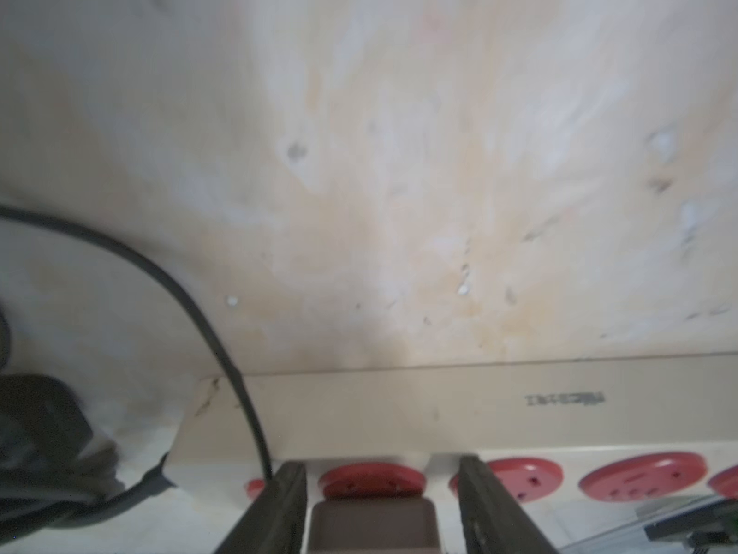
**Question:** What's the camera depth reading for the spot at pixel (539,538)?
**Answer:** 62 mm

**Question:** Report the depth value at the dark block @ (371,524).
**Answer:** 90 mm

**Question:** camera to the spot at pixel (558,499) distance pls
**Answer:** 108 mm

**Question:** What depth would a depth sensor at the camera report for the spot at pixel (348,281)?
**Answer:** 82 mm

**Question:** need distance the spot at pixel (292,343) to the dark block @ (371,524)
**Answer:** 57 mm

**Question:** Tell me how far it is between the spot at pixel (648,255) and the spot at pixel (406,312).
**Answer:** 63 mm

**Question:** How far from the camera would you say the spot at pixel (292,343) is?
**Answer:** 99 mm

